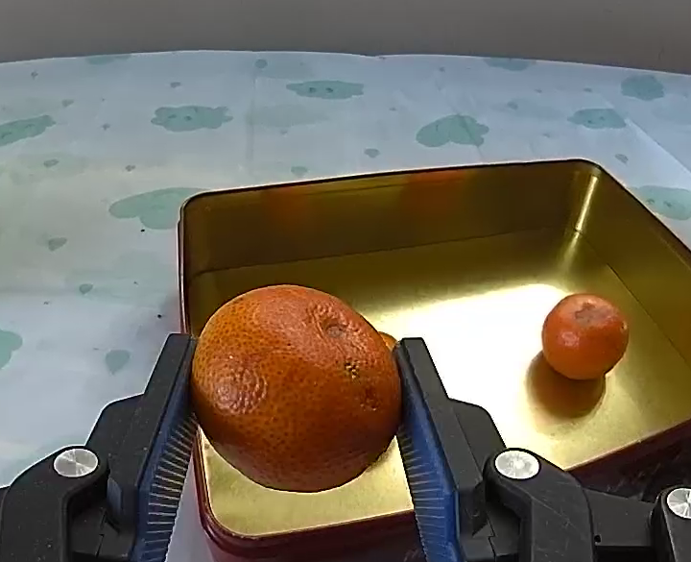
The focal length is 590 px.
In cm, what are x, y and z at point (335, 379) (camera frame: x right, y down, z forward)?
(-0.2, 1.7, 10.2)

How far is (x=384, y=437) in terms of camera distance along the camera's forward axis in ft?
0.347

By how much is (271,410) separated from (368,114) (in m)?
0.400

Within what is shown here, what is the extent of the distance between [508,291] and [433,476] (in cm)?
23.3

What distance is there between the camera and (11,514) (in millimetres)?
67

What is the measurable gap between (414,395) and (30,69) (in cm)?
57.0

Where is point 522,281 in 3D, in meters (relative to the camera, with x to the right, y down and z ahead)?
(0.098, 0.002, 0.317)

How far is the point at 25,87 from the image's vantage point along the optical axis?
480 millimetres

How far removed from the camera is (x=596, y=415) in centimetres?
25.0

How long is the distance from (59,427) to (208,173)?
0.212 m

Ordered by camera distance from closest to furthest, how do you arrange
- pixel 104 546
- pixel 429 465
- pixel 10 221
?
pixel 104 546
pixel 429 465
pixel 10 221

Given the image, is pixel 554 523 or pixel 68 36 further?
pixel 68 36

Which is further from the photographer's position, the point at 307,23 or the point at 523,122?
the point at 307,23

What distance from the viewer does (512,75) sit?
55.0cm

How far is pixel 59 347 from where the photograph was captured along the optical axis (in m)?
0.259

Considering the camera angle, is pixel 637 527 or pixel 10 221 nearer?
pixel 637 527

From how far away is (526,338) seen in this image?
285 millimetres

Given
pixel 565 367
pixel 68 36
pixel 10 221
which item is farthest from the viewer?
pixel 68 36

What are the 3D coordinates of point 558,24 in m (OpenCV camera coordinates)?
(0.275, -0.312, 0.661)

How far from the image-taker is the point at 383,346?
11.4 centimetres

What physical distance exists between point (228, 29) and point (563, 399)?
1.905 ft

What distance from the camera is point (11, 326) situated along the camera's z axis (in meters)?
0.265

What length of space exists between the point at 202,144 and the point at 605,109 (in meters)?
0.370
